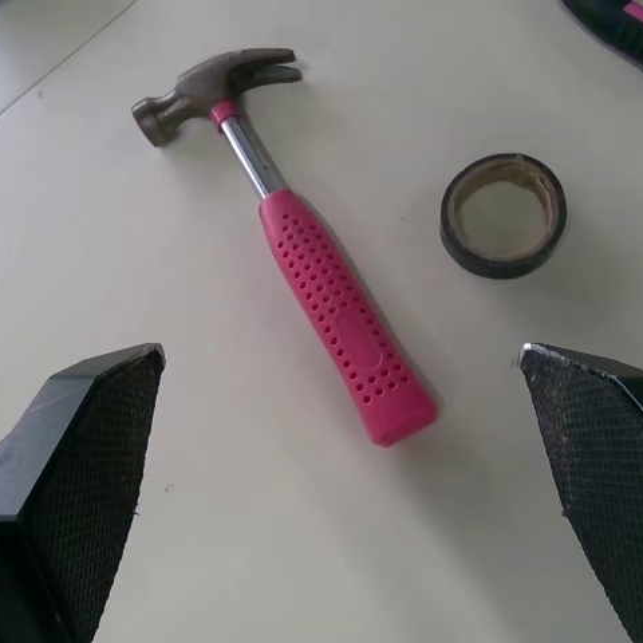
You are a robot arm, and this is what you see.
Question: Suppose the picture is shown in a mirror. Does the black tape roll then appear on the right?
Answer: no

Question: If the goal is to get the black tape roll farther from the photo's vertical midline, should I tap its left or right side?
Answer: left

